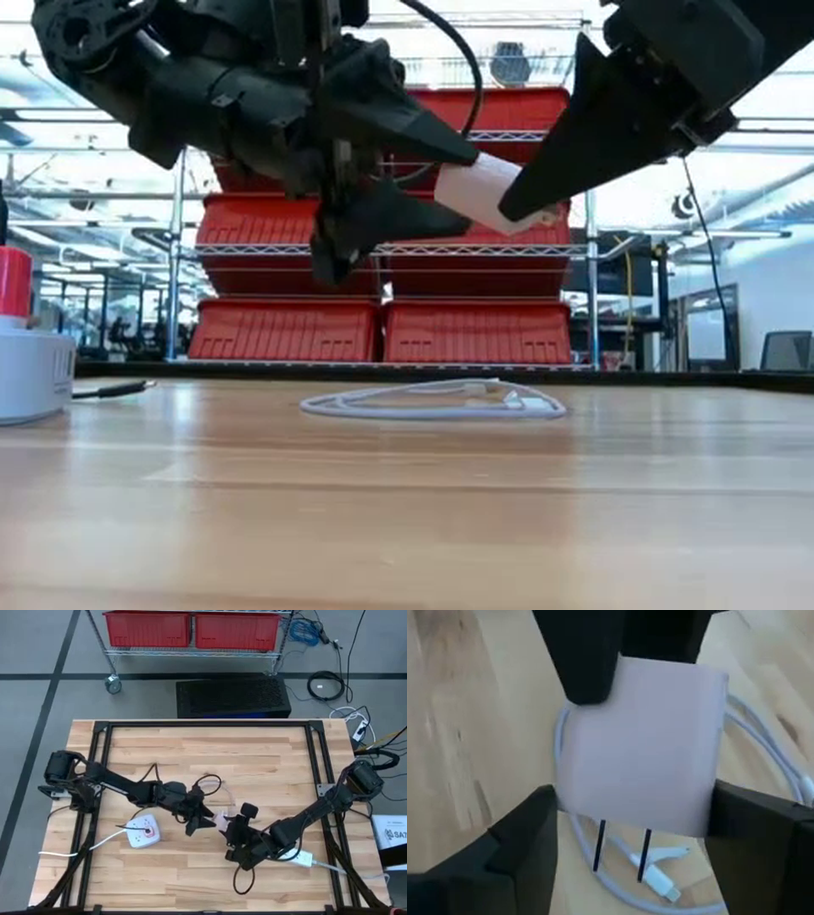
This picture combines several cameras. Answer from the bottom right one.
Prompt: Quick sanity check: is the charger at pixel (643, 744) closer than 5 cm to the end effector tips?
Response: yes

